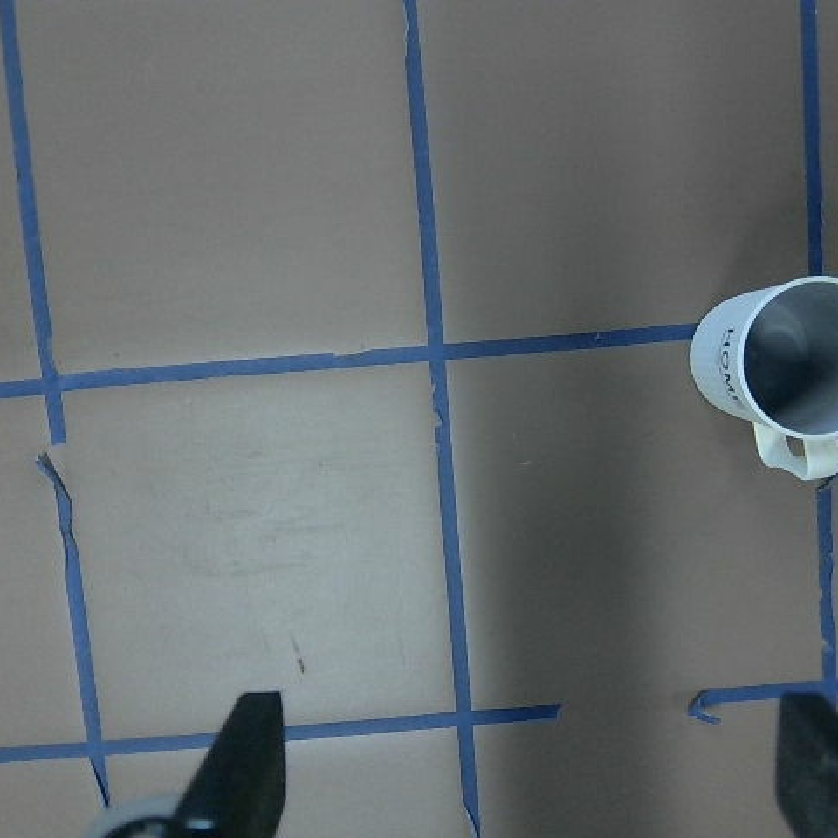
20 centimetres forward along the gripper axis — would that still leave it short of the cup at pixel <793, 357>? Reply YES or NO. YES.
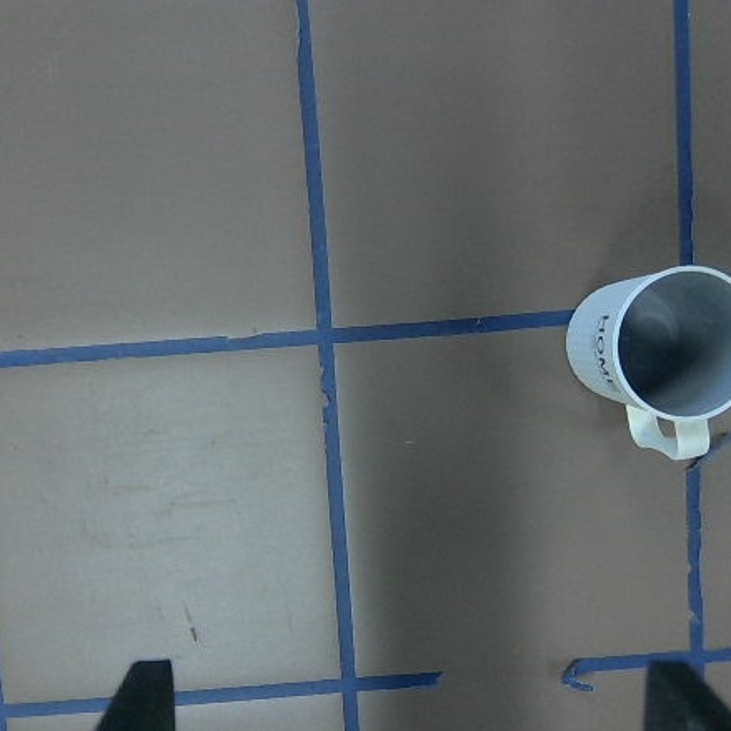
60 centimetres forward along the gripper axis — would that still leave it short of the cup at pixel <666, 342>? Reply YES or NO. NO.
